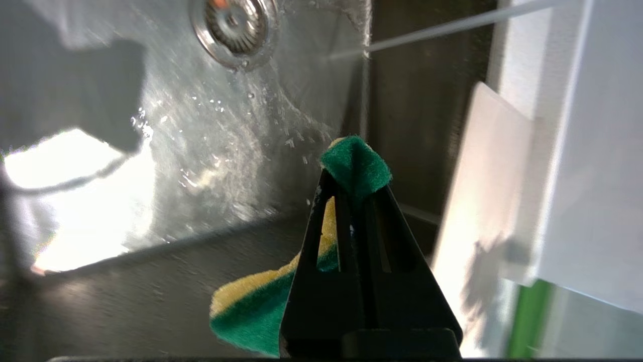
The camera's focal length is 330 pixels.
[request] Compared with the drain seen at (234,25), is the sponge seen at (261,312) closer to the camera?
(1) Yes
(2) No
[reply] 1
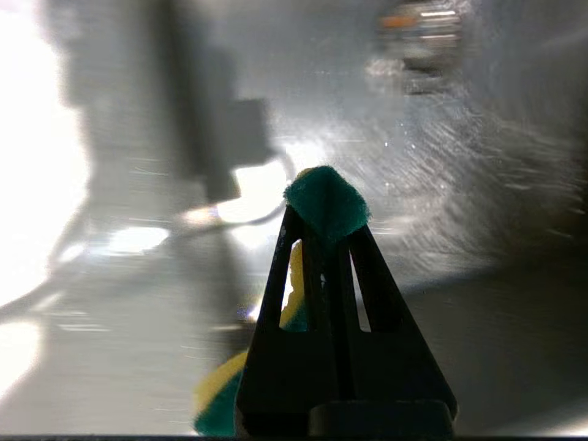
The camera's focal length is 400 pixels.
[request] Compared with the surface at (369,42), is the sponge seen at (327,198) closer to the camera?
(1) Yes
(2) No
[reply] 1
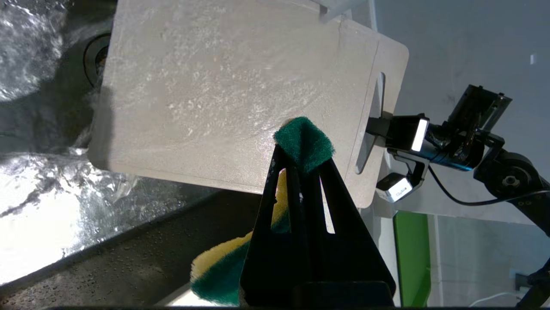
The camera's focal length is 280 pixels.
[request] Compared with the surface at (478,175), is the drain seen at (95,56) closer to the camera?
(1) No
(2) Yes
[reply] 1
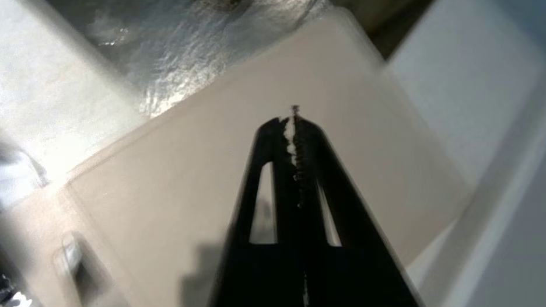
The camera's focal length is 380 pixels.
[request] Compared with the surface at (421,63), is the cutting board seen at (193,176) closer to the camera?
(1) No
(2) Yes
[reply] 2
